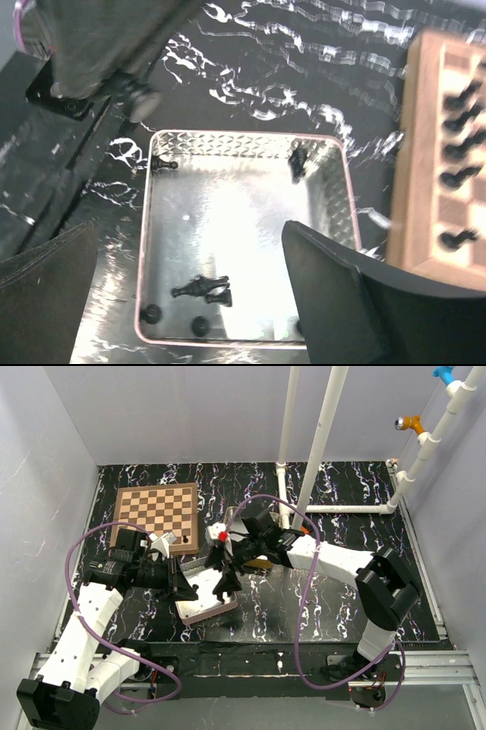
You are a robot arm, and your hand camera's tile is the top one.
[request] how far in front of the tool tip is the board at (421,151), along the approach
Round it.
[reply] approx. 0.15 m
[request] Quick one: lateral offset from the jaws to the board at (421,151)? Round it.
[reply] 0.23 m right
